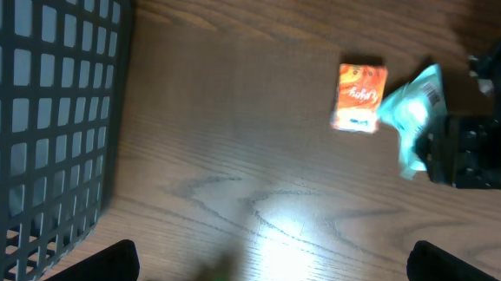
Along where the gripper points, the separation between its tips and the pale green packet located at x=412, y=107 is 24.3 centimeters.
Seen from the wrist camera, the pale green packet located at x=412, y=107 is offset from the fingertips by 16.0 centimeters right.
